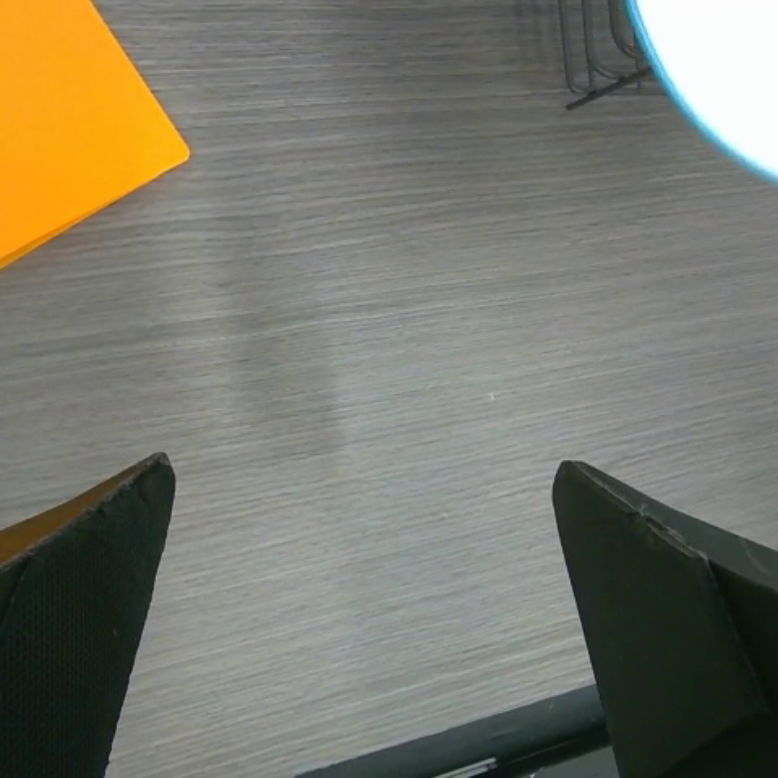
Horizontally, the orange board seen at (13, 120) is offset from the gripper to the left.
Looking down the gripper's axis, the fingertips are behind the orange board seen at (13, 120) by 179 mm.
